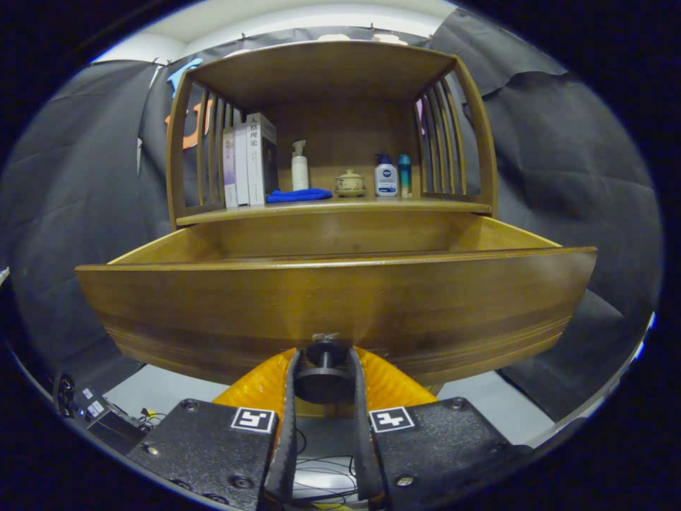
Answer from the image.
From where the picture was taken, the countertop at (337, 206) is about 12.6 in away.
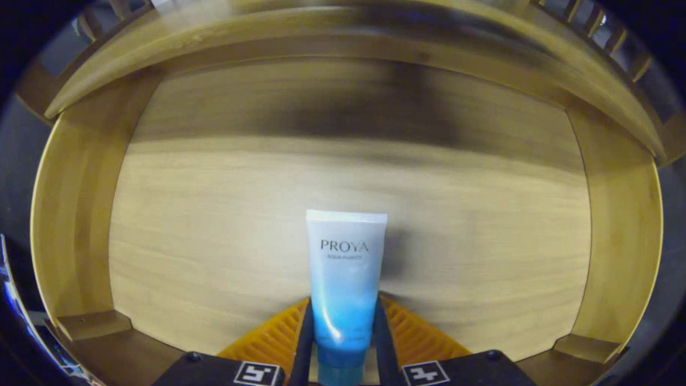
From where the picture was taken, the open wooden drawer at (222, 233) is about 6.1 in away.
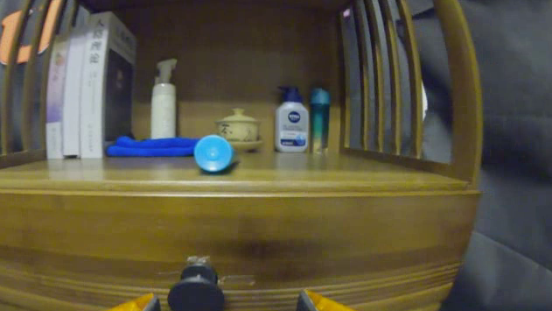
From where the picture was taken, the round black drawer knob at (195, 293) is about 5.9 in away.
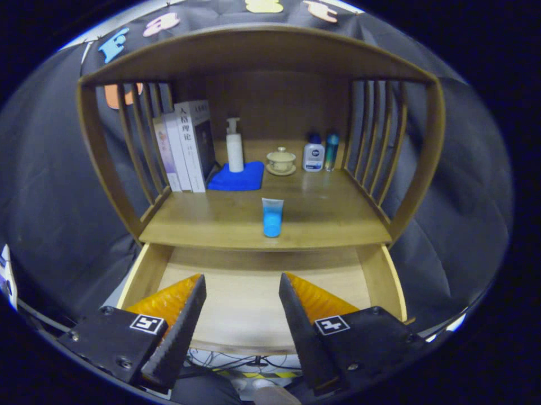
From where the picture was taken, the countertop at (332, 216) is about 15.1 in away.
